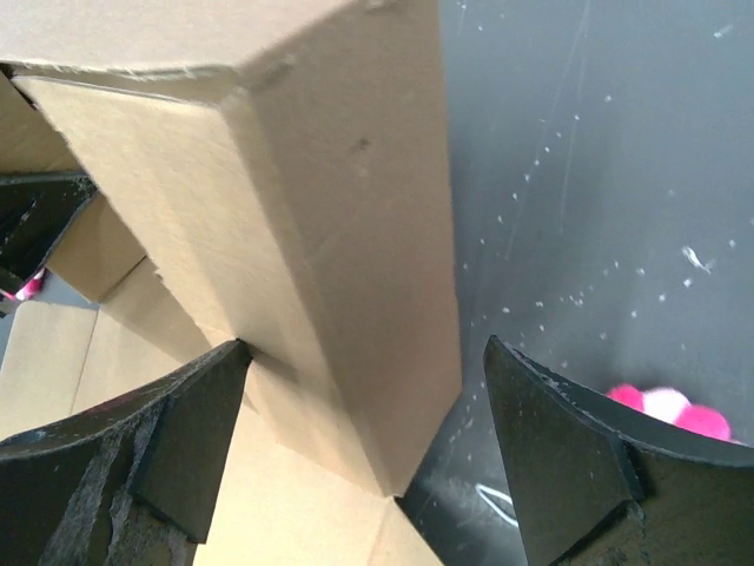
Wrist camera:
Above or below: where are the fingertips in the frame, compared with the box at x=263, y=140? below
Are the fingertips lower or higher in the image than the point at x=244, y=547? higher
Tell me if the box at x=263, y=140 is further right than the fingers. no
